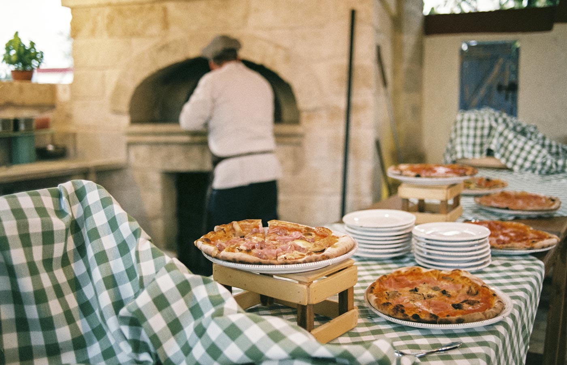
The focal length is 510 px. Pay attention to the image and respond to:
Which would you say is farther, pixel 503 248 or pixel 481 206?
pixel 481 206

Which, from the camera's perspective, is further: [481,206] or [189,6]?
[189,6]

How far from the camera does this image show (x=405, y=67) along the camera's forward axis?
16.3 ft

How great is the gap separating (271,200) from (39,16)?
76.2 inches

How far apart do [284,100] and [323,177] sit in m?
0.86

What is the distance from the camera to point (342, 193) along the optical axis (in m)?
3.87

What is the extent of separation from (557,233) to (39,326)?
173cm

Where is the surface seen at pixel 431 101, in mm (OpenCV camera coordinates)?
(1518, -828, 5230)

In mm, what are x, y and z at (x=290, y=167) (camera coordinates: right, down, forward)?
(53, -120, 4031)

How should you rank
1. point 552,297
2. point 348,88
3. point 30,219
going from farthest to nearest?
point 348,88, point 552,297, point 30,219

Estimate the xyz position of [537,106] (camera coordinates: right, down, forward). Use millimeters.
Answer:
(2421, -723, 4859)

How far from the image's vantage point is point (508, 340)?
111 centimetres

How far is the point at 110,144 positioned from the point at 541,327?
11.4 feet

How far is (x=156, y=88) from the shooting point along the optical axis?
15.0ft

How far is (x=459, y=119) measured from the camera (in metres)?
3.96

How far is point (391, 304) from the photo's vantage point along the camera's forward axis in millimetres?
1135

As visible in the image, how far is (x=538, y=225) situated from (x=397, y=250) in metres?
0.76

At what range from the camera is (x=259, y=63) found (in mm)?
3994

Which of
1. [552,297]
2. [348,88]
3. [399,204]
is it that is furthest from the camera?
[348,88]

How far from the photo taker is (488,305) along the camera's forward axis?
1.13 metres

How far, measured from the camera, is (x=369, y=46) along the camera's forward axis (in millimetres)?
3760

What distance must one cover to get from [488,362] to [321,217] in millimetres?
3050

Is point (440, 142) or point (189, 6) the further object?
point (440, 142)
